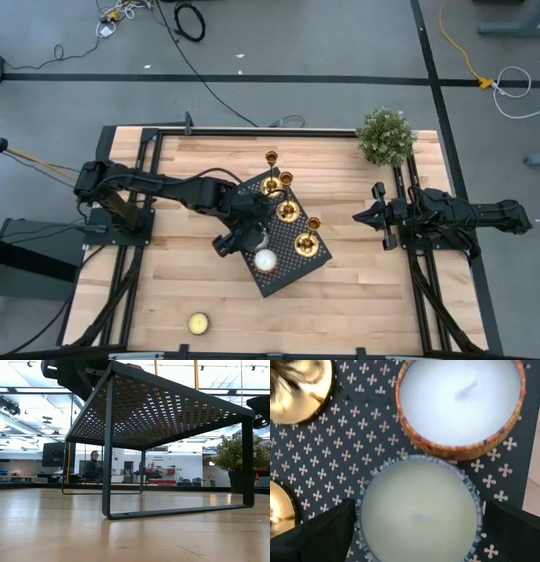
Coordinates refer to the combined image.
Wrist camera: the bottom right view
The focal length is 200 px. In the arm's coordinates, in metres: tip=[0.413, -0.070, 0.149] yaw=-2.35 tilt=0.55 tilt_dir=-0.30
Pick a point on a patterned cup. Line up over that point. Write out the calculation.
Patterned cup: pixel (418, 516)
Going straight down, the gripper lands at: (423, 510)
Gap right in the picture ≈ -0.001 m
Gap up in the picture ≈ -0.002 m
Picture right, in the arm's axes = (cos(yaw), sin(yaw)) = (cos(-2.35), sin(-2.35)) = (-0.703, -0.711)
Picture up, in the arm's axes = (-sin(yaw), cos(yaw)) = (0.711, -0.703)
Move = gap right * picture right + gap up * picture up = -0.001 * (-0.703, -0.711) + (-0.002) * (0.711, -0.703) = (-0.001, 0.002) m
New position = tip + move = (0.413, -0.070) + (-0.001, 0.002) = (0.412, -0.068) m
Length of the move = sqrt((-0.001)^2 + 0.002^2) = 0.002 m
Lined up before the move (within 0.02 m)? 0.002 < 0.02, so yes
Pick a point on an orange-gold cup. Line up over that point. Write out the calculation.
Orange-gold cup: pixel (459, 403)
Going straight down, the gripper lands at: (423, 510)
Gap right in the picture ≈ 0.022 m
Gap up in the picture ≈ 0.049 m
Picture right, in the arm's axes = (cos(yaw), sin(yaw)) = (cos(-2.35), sin(-2.35)) = (-0.703, -0.711)
Picture up, in the arm's axes = (-sin(yaw), cos(yaw)) = (0.711, -0.703)
Move = gap right * picture right + gap up * picture up = 0.022 * (-0.703, -0.711) + 0.049 * (0.711, -0.703) = (0.019, -0.050) m
New position = tip + move = (0.413, -0.070) + (0.019, -0.050) = (0.432, -0.120) m
Length of the move = sqrt(0.019^2 + (-0.050)^2) = 0.053 m
Lined up before the move (within 0.02 m)? 0.053 >= 0.02, so no
